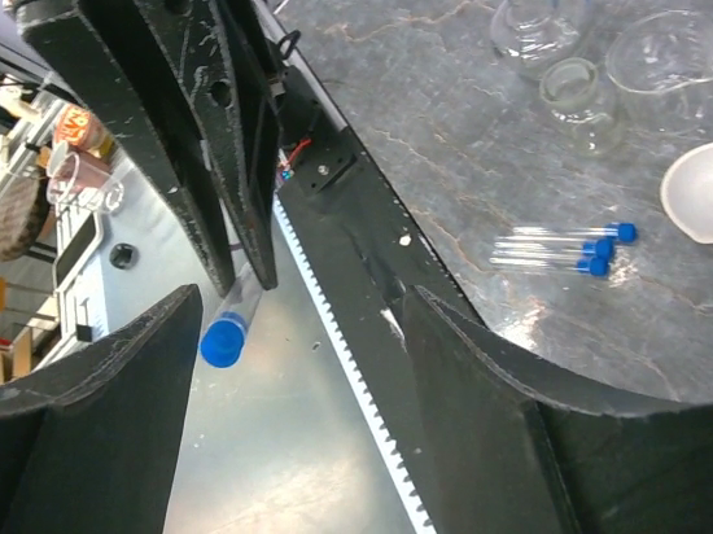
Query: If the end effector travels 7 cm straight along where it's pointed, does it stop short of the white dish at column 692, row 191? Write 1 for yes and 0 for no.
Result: 1
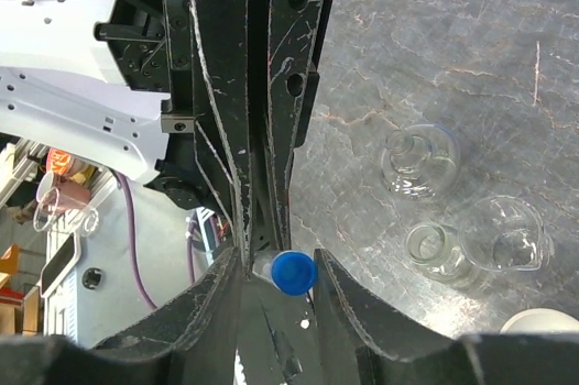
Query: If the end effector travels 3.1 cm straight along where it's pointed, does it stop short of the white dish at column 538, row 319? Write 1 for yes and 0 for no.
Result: 1
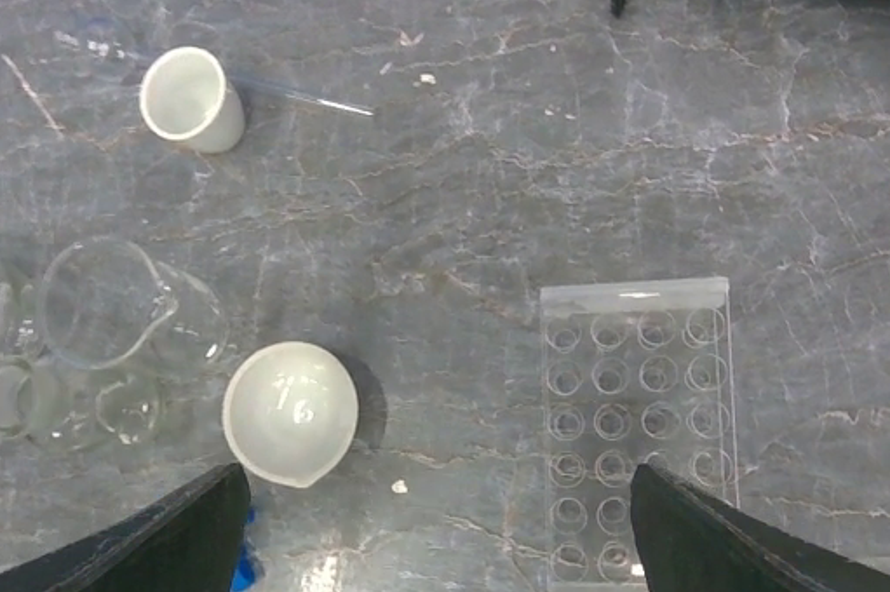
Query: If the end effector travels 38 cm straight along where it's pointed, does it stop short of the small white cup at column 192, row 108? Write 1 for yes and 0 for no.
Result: 0
